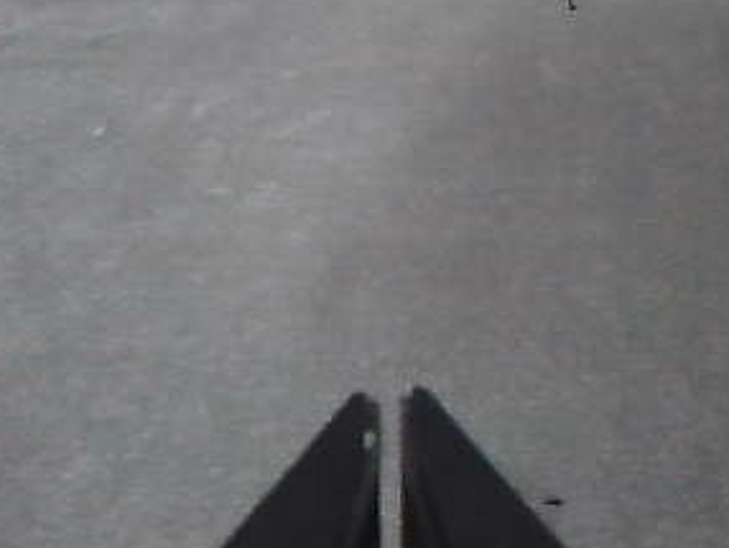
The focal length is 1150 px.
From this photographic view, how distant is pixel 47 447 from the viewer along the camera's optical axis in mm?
308

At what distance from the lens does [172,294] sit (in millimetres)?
350

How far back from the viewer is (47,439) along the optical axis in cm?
31.1

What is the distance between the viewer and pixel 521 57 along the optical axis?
43.5 cm

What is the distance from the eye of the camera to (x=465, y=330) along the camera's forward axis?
32.0 centimetres

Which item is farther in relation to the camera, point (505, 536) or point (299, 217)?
point (299, 217)

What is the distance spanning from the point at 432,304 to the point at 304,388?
0.149 ft

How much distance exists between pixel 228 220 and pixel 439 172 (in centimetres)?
7.1

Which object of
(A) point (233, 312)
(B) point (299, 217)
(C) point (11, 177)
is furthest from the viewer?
(C) point (11, 177)

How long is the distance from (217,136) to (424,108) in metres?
0.08

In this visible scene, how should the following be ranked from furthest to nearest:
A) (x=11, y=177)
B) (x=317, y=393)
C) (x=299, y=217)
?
(x=11, y=177) → (x=299, y=217) → (x=317, y=393)

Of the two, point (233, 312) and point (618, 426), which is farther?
point (233, 312)

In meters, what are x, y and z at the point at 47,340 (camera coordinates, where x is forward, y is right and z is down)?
(0.341, -0.091, 0.019)

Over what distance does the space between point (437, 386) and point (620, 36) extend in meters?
0.20

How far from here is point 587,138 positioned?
38.5 centimetres

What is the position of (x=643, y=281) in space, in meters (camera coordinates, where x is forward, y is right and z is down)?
(0.326, 0.079, 0.002)

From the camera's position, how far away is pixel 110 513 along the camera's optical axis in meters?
0.29

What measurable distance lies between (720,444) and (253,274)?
145 millimetres

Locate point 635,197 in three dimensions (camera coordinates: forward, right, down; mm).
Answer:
(357, 85, -24)

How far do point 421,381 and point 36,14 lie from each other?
1.002 feet

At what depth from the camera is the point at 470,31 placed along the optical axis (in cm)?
45.7

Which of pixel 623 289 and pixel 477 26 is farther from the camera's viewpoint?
pixel 477 26

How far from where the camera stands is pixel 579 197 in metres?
0.36
